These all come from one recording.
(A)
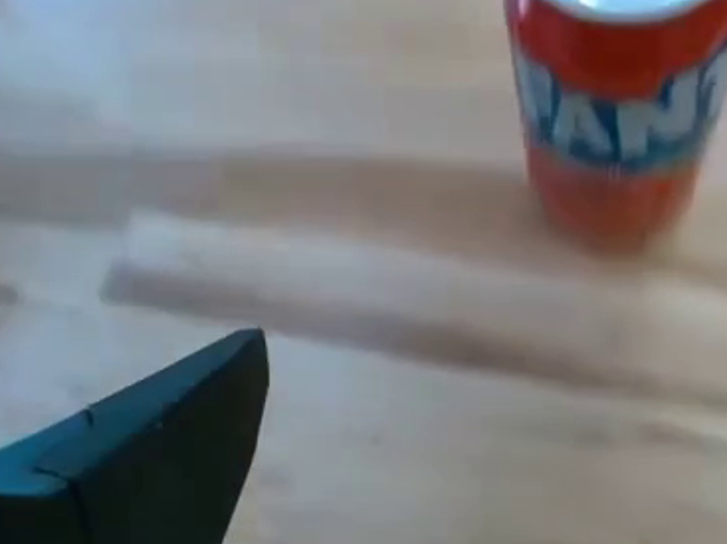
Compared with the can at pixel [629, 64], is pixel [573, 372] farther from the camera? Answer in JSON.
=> {"value": true}
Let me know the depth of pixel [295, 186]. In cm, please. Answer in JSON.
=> {"value_cm": 29.0}
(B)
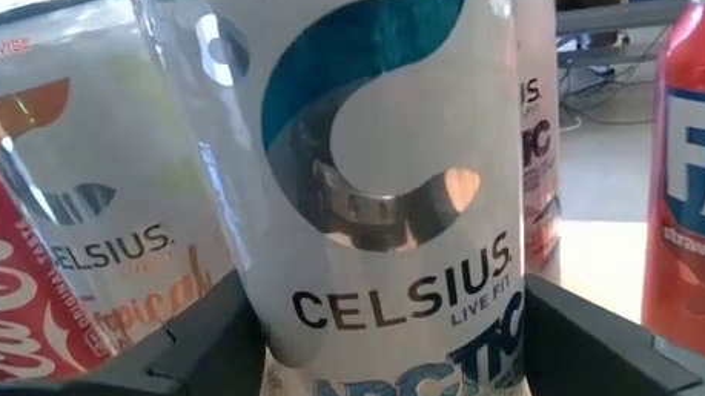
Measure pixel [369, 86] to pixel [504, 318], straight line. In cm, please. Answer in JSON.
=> {"value_cm": 4.8}
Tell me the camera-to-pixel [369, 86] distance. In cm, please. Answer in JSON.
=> {"value_cm": 6.1}
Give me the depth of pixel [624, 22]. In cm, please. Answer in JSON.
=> {"value_cm": 273.5}
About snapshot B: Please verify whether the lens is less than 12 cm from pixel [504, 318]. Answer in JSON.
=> {"value": true}
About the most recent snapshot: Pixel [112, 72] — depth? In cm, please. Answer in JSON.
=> {"value_cm": 10.7}
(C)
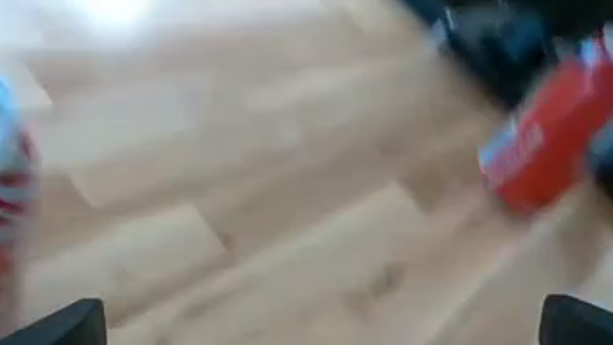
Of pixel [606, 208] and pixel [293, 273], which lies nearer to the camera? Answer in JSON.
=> {"value": "pixel [293, 273]"}
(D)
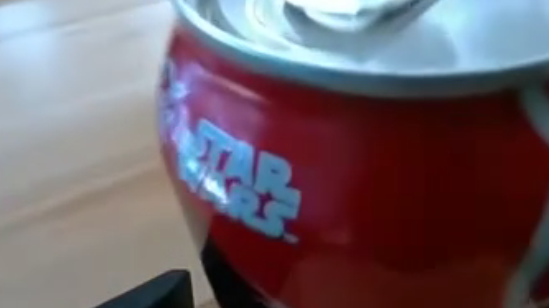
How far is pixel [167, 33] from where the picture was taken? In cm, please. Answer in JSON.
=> {"value_cm": 31.9}
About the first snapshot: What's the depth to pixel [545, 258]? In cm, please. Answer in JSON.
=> {"value_cm": 24.5}
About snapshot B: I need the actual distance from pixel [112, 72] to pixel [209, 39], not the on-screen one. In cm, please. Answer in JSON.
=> {"value_cm": 5.8}
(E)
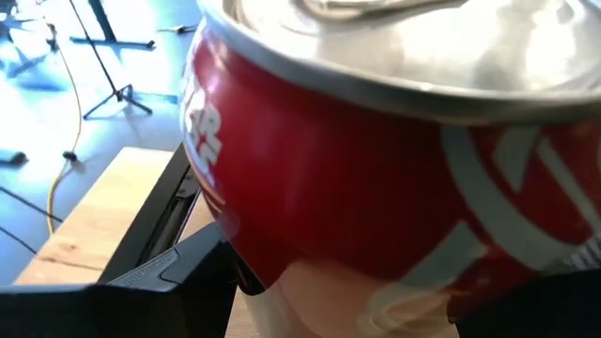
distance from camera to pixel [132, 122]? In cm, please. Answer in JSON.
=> {"value_cm": 198.9}
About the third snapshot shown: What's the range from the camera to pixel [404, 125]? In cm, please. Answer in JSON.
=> {"value_cm": 44.1}
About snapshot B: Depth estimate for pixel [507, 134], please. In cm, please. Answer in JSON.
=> {"value_cm": 7.3}
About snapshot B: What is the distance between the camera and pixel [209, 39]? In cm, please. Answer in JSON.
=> {"value_cm": 6.1}
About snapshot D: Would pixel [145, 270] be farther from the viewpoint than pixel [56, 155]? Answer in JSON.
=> {"value": false}
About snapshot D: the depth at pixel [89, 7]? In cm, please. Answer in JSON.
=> {"value_cm": 35.4}
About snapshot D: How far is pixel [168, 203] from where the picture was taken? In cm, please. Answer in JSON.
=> {"value_cm": 21.3}
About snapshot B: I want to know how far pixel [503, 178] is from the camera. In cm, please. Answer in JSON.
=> {"value_cm": 7.5}
